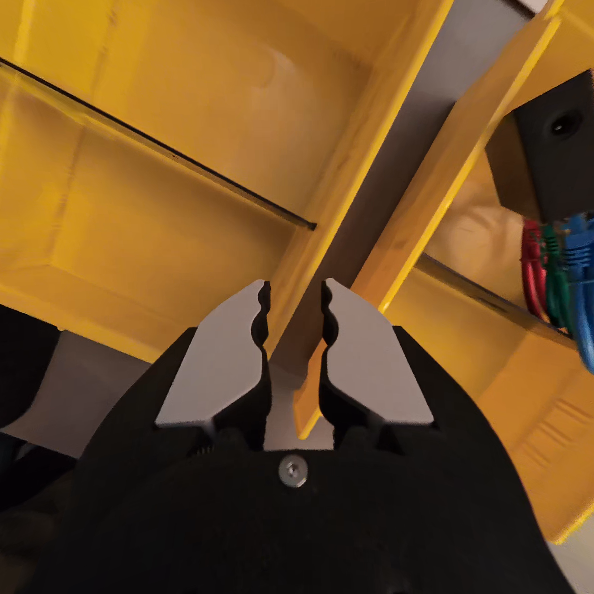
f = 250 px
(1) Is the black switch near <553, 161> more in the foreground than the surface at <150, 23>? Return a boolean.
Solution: True
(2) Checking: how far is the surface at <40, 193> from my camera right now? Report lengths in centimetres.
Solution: Around 18.9 centimetres
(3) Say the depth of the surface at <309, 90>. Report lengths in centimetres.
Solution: Around 19.9 centimetres
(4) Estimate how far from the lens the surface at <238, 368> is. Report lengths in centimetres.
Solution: Around 7.8 centimetres
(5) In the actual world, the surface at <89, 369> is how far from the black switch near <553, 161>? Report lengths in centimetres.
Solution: Around 37.1 centimetres
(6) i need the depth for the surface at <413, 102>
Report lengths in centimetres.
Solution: Around 20.4 centimetres
